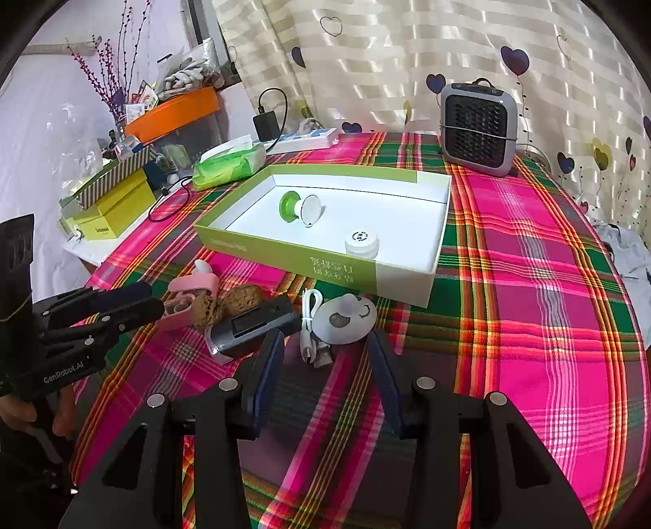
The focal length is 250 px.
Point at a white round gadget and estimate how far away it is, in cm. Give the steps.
Location: (362, 243)
Edge pixels: (345, 239), (379, 246)
Size in the image = sqrt((379 - 345)**2 + (246 - 239)**2) = 35 px
Actual size ~ 2.7 cm
Depth = focal length * actual size / size in the image = 250 * 2.7 / 35 = 19.3 cm
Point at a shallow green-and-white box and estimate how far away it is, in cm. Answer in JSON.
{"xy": [403, 204], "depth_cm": 25.4}
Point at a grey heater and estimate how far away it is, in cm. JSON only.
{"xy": [478, 114], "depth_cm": 23.7}
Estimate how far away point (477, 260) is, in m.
0.18
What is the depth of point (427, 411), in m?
0.06
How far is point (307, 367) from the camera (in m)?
0.15
